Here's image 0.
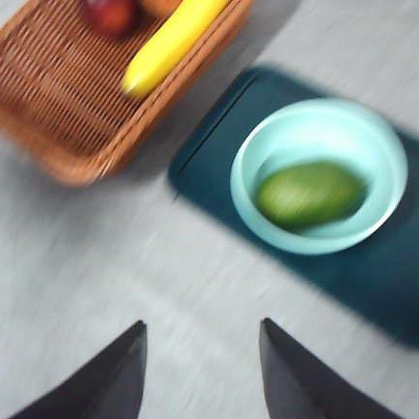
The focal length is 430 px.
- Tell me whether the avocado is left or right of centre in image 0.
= right
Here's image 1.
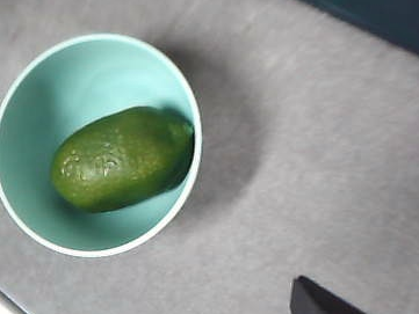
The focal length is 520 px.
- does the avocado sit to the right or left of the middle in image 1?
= left
